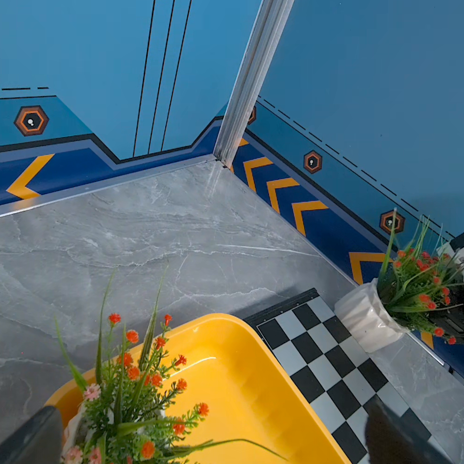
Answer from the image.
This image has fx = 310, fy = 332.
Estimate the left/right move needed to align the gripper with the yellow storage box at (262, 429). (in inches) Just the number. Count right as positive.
+2.2
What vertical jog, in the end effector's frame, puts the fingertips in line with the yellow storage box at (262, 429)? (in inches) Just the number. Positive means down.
+10.4
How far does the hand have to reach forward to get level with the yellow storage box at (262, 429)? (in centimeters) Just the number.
17.6
